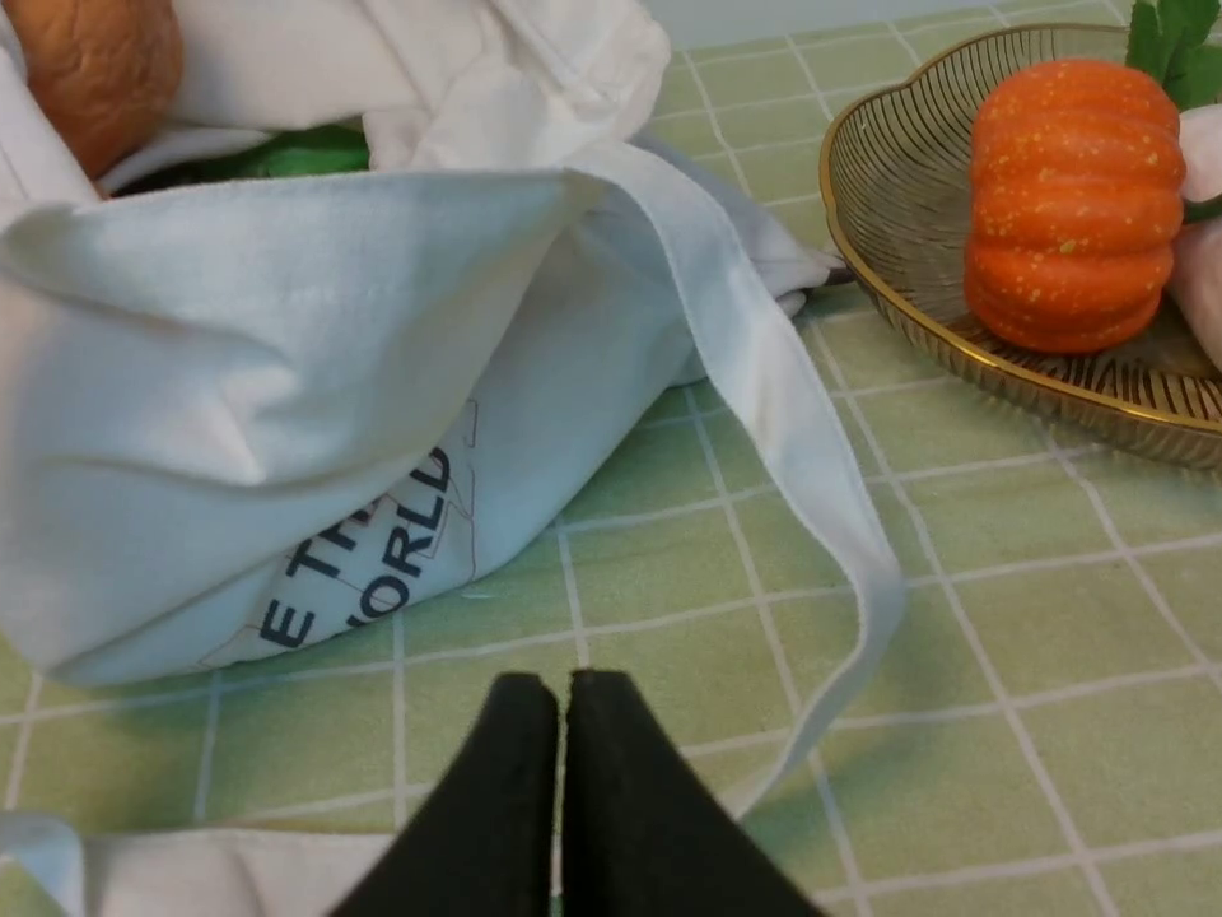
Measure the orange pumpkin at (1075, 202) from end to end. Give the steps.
True size ≈ 8.1 cm
Edge pixels: (1066, 353), (1085, 60)
Size in the image = sqrt((1085 - 1066)^2 + (353 - 60)^2) = 294 px
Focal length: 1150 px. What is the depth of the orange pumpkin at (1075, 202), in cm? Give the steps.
Depth = focal length * true size / size in the image = 1150 * 8.1 / 294 = 31.7 cm
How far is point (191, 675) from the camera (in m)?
0.299
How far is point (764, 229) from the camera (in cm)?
37.2
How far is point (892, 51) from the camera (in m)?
0.524
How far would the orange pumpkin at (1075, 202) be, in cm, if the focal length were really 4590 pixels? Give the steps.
Depth = focal length * true size / size in the image = 4590 * 8.1 / 294 = 126.5 cm
